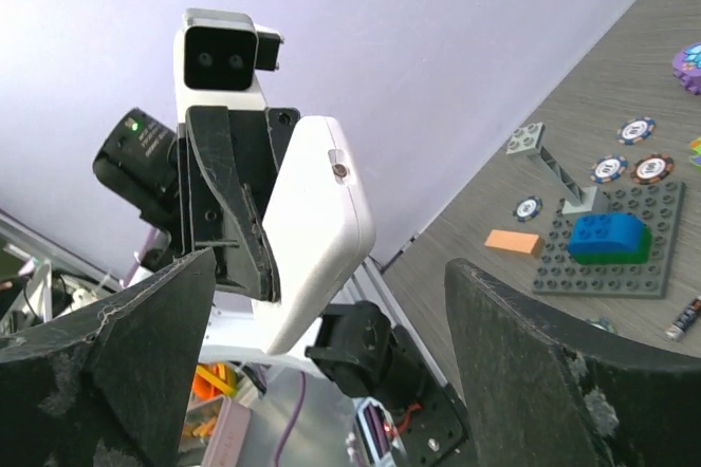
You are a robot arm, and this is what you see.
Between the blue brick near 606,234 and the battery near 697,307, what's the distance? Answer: about 8.9 cm
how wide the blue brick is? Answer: about 3.6 cm
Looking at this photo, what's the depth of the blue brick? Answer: about 41.7 cm
